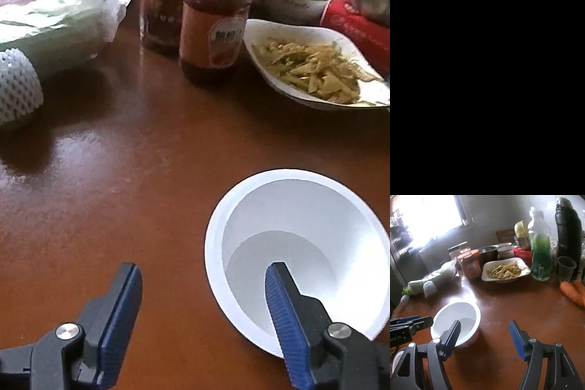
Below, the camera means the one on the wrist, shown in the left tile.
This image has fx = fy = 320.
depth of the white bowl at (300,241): 205 mm.
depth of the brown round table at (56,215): 208 mm.
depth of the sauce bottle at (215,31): 252 mm.
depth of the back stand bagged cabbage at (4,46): 220 mm.
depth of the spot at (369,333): 127 mm.
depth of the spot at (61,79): 291 mm.
